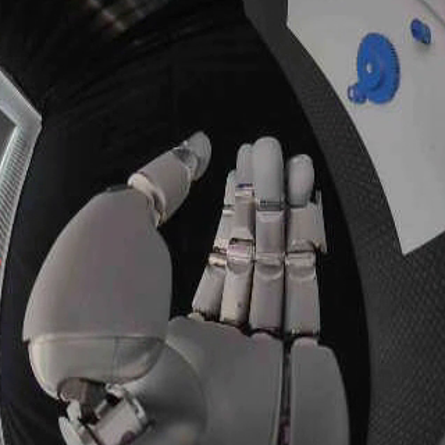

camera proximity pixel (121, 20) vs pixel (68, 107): Pixel (121, 20).
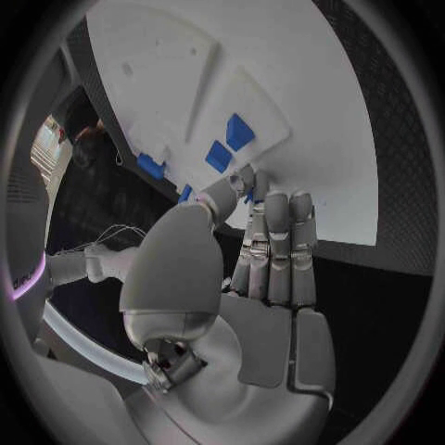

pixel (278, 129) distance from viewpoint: 3 inches.
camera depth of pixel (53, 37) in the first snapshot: 24 inches.
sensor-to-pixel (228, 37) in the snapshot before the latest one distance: 35 inches.
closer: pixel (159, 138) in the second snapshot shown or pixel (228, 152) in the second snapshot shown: Pixel (228, 152) in the second snapshot shown.
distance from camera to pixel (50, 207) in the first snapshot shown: 30 inches.
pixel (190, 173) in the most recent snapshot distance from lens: 8 inches.
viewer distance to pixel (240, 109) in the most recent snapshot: 3 inches.
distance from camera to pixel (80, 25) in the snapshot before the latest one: 26 inches.
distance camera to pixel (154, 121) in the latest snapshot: 5 inches.
